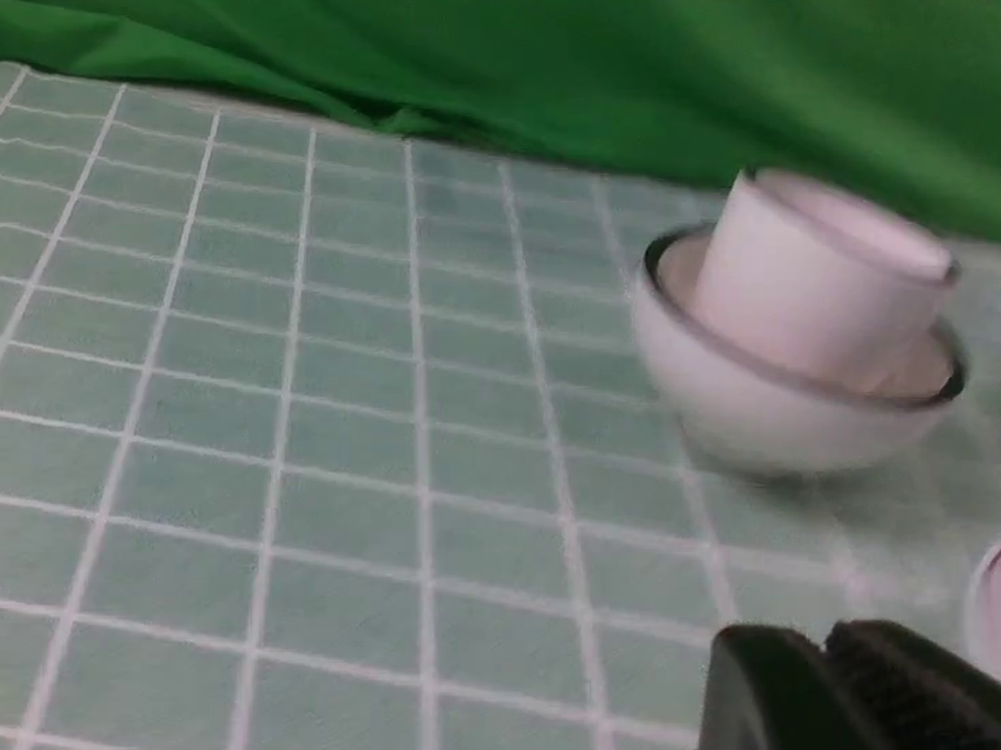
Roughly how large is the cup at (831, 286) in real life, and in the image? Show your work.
Actual size ≈ 7.3 cm
Endpoints: (712, 238), (930, 327)
Size in the image = √((930 - 712)² + (327 - 238)²) = 235 px
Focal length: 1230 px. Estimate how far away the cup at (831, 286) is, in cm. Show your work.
Depth = focal length × actual size / size in the image = 1230 × 7.3 / 235 = 38.2 cm
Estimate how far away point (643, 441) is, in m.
0.43
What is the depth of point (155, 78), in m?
0.61
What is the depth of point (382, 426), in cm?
40.7
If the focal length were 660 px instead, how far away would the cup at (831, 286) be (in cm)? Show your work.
Depth = focal length × actual size / size in the image = 660 × 7.3 / 235 = 20.5 cm
